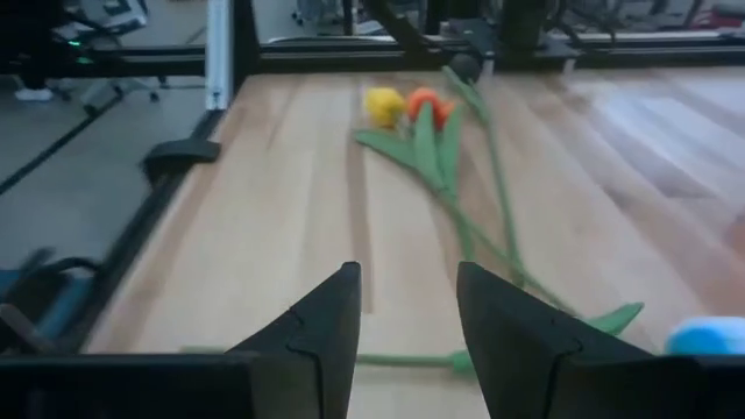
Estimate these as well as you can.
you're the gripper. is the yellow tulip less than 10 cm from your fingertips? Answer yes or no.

No

